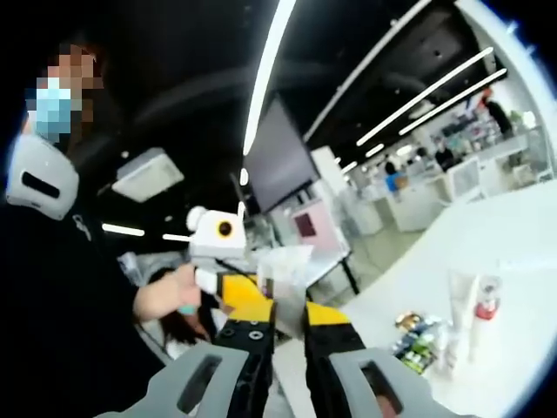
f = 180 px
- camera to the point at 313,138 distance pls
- 4.258m
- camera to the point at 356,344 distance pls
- 0.066m
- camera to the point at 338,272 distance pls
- 2.007m
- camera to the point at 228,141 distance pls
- 2.834m
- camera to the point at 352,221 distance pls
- 3.887m
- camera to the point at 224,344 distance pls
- 0.062m
